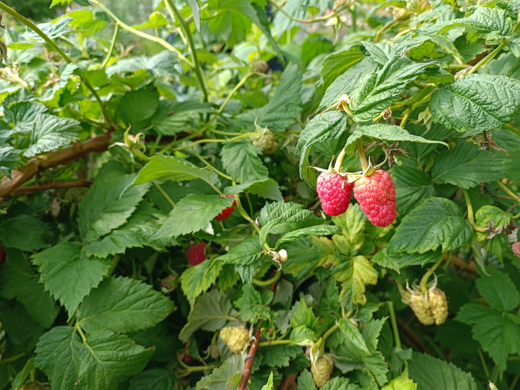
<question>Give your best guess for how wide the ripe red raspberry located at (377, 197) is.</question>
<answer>1.7cm</answer>
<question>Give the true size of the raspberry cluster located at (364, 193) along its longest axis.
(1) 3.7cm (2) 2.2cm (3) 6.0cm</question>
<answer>1</answer>
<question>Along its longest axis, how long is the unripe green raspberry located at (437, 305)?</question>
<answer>2.0cm</answer>
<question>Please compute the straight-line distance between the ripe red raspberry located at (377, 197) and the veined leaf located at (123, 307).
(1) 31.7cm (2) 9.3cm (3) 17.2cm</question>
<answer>3</answer>
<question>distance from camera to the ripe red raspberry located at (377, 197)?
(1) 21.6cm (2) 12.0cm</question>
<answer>1</answer>
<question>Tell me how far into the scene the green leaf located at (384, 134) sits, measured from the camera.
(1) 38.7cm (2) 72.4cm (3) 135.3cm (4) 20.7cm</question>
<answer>4</answer>
